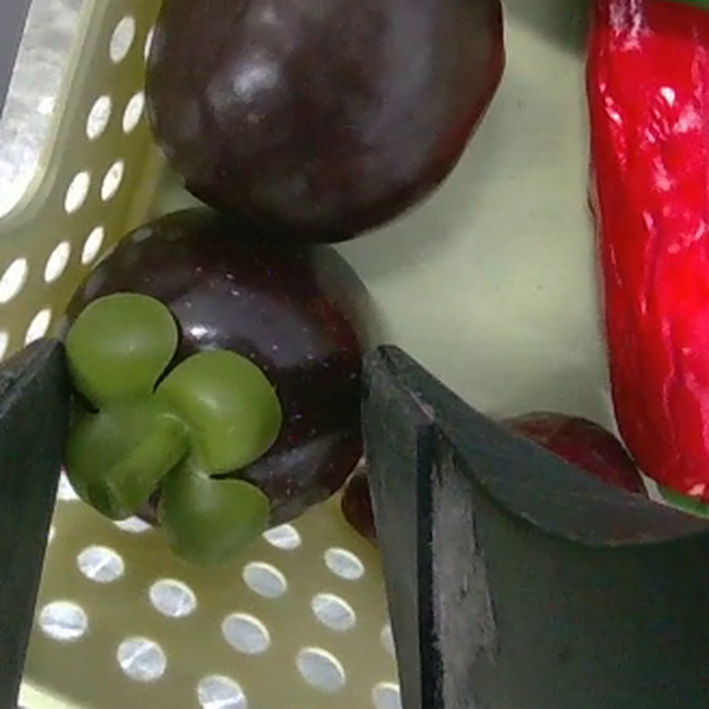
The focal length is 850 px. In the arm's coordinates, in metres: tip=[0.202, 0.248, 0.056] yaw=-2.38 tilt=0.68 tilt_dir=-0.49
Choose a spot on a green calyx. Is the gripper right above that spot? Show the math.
Green calyx: at (163, 433)
Spot straight below the gripper: (232, 351)
Error right in the picture ≈ -0.005 m
Error up in the picture ≈ -0.006 m
Picture right, in the arm's axes = (cos(yaw), sin(yaw)) = (cos(-2.38), sin(-2.38)) = (-0.724, -0.690)
Picture up, in the arm's axes = (-sin(yaw), cos(yaw)) = (0.690, -0.724)
Move = error right × picture right + error up × picture up = -0.005 × (-0.724, -0.690) + (-0.006) × (0.690, -0.724) = (-0.001, 0.008) m
Goal = tip + move = (0.202, 0.248) + (-0.001, 0.008) = (0.201, 0.256) m
Length of the move = √((-0.001)² + 0.008²) = 0.008 m
Lined up (within 0.02 m)? 0.008 < 0.02, so yes
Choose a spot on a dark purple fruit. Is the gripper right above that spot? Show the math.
Dark purple fruit: at (327, 57)
Spot straight below the gripper: (232, 351)
Error right in the picture ≈ 0.018 m
Error up in the picture ≈ 0.051 m
Picture right, in the arm's axes = (cos(yaw), sin(yaw)) = (cos(-2.38), sin(-2.38)) = (-0.724, -0.690)
Picture up, in the arm's axes = (-sin(yaw), cos(yaw)) = (0.690, -0.724)
Move = error right × picture right + error up × picture up = 0.018 × (-0.724, -0.690) + 0.051 × (0.690, -0.724) = (0.022, -0.049) m
Goal = tip + move = (0.202, 0.248) + (0.022, -0.049) = (0.224, 0.199) m
Length of the move = √(0.022² + (-0.049)²) = 0.054 m
Lined up (within 0.02 m)? 0.054 ≥ 0.02, so no
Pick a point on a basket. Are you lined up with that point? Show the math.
Basket: at (249, 671)
Spot straight below the gripper: (232, 351)
Error right in the picture ≈ 0.006 m
Error up in the picture ≈ -0.054 m
Picture right, in the arm's axes = (cos(yaw), sin(yaw)) = (cos(-2.38), sin(-2.38)) = (-0.724, -0.690)
Picture up, in the arm's axes = (-sin(yaw), cos(yaw)) = (0.690, -0.724)
Move = error right × picture right + error up × picture up = 0.006 × (-0.724, -0.690) + (-0.054) × (0.690, -0.724) = (-0.042, 0.035) m
Goal = tip + move = (0.202, 0.248) + (-0.042, 0.035) = (0.160, 0.283) m
Length of the move = √((-0.042)² + 0.035²) = 0.055 m
Lined up (within 0.02 m)? 0.055 ≥ 0.02, so no
